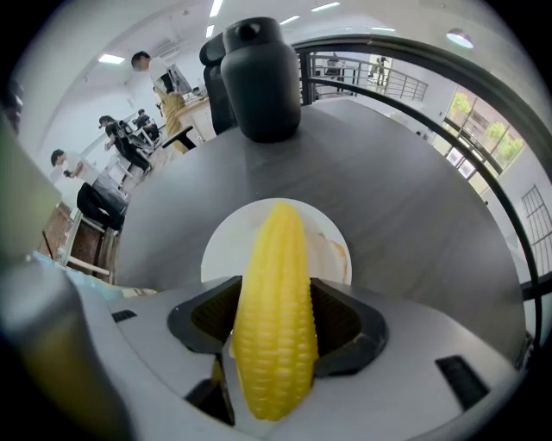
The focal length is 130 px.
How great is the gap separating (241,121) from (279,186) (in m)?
0.17

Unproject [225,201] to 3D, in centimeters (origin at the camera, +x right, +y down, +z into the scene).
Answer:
(-7.7, -2.2, 19.0)

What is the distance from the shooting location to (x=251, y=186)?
19.7 cm

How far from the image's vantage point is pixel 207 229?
0.564ft

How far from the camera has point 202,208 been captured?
0.19 metres

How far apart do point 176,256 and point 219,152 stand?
0.23m

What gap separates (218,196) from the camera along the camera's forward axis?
198mm

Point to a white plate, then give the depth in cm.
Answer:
(222, 250), 14.3 cm

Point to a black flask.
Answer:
[261,77]

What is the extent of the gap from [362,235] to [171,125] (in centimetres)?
230.4

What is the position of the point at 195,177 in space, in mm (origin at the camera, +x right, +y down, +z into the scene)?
(-166, -81, 236)

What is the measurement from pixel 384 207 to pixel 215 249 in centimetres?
22.2

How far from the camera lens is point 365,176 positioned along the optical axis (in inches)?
6.87

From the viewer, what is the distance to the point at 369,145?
20.8cm

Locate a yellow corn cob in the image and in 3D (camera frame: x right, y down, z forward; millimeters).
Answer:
(274,319), at (-1, 62, 67)

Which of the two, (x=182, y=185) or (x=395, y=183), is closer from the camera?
(x=395, y=183)

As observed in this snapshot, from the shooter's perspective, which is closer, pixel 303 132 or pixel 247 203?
pixel 247 203

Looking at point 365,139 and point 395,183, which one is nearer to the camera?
point 395,183

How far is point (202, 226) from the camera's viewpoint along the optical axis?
176 millimetres

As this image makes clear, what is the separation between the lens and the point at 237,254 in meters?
0.14
